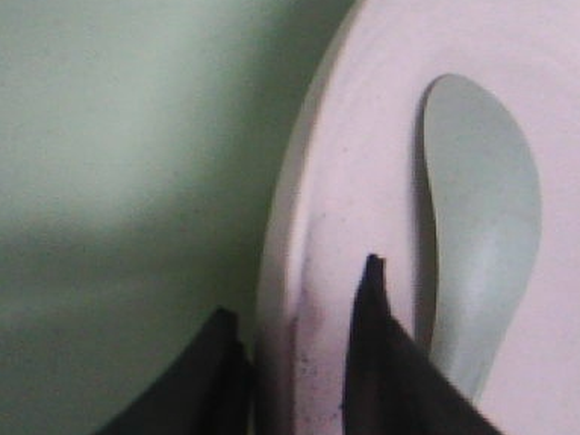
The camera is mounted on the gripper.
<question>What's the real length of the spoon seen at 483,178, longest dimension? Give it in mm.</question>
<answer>~71 mm</answer>
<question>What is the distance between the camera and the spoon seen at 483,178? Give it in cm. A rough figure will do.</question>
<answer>~18 cm</answer>
